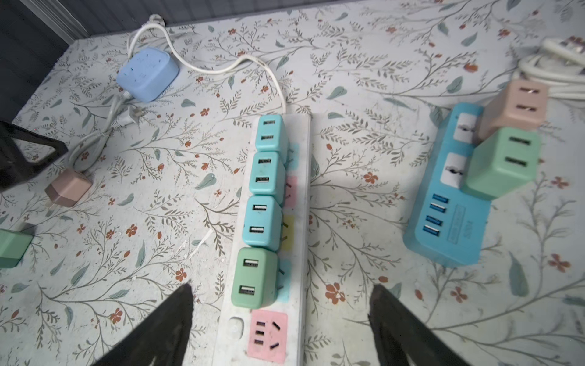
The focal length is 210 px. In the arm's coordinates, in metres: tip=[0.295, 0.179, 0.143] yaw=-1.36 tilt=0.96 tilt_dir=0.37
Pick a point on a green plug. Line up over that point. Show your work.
Green plug: pixel (253, 278)
Where the gripper would land: (304, 292)
Gap right in the picture ≈ -0.034 m
Gap up in the picture ≈ 0.009 m
Picture right, in the arm's axes = (cos(yaw), sin(yaw)) = (cos(-1.36), sin(-1.36)) = (0.209, -0.978)
Picture up, in the arm's axes = (-sin(yaw), cos(yaw)) = (0.978, 0.209)
Move = gap right * picture right + gap up * picture up = -0.034 * (0.209, -0.978) + 0.009 * (0.978, 0.209) = (0.002, 0.035) m
New position = tip + move = (0.295, 0.179) + (0.002, 0.035) = (0.297, 0.214) m
Length of the move = sqrt(0.002^2 + 0.035^2) = 0.035 m
Lined up already (within 0.02 m)? 0.035 >= 0.02, so no
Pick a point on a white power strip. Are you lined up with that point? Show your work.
White power strip: pixel (302, 196)
Where the gripper would land: (304, 292)
Gap right in the picture ≈ 0.003 m
Gap up in the picture ≈ 0.086 m
Picture right, in the arm's axes = (cos(yaw), sin(yaw)) = (cos(-1.36), sin(-1.36)) = (0.209, -0.978)
Picture up, in the arm's axes = (-sin(yaw), cos(yaw)) = (0.978, 0.209)
Move = gap right * picture right + gap up * picture up = 0.003 * (0.209, -0.978) + 0.086 * (0.978, 0.209) = (0.085, 0.015) m
New position = tip + move = (0.295, 0.179) + (0.085, 0.015) = (0.380, 0.194) m
Length of the move = sqrt(0.085^2 + 0.015^2) = 0.086 m
Lined up (within 0.02 m)? 0.086 >= 0.02, so no
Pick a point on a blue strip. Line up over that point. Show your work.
Blue strip: pixel (452, 228)
Where the gripper would land: (304, 292)
Gap right in the picture ≈ 0.134 m
Gap up in the picture ≈ 0.046 m
Picture right, in the arm's axes = (cos(yaw), sin(yaw)) = (cos(-1.36), sin(-1.36)) = (0.209, -0.978)
Picture up, in the arm's axes = (-sin(yaw), cos(yaw)) = (0.978, 0.209)
Move = gap right * picture right + gap up * picture up = 0.134 * (0.209, -0.978) + 0.046 * (0.978, 0.209) = (0.073, -0.121) m
New position = tip + move = (0.295, 0.179) + (0.073, -0.121) = (0.368, 0.058) m
Length of the move = sqrt(0.073^2 + (-0.121)^2) = 0.141 m
Lined up already (within 0.02 m)? 0.141 >= 0.02, so no
